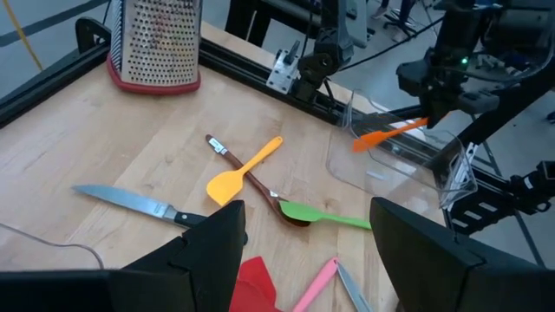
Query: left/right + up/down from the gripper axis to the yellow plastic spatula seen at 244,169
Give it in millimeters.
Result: Left by 67 millimeters and down by 110 millimeters.
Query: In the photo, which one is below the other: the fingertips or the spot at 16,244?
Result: The spot at 16,244.
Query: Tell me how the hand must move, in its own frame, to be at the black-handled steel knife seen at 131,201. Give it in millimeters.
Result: Left by 199 millimeters, down by 116 millimeters and forward by 217 millimeters.
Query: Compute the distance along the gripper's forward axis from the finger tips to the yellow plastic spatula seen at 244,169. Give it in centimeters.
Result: 31.1 centimeters.
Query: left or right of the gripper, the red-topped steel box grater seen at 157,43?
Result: Left.
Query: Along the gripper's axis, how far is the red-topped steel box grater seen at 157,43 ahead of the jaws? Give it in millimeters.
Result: 374 millimeters.
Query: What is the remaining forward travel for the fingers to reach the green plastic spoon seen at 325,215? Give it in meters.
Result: 0.290 meters.
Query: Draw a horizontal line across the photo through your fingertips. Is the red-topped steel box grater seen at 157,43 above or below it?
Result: Above.
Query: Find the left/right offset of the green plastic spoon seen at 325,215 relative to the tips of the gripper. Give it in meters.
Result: Right by 0.061 meters.
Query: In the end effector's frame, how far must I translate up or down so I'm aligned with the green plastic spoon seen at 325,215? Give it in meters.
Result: Down by 0.179 meters.
